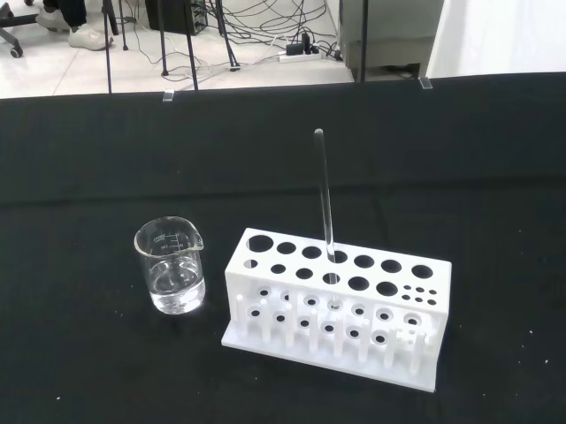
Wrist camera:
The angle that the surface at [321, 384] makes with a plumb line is 90°.
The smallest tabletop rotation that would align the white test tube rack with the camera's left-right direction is 17°.
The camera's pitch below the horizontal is 40°.
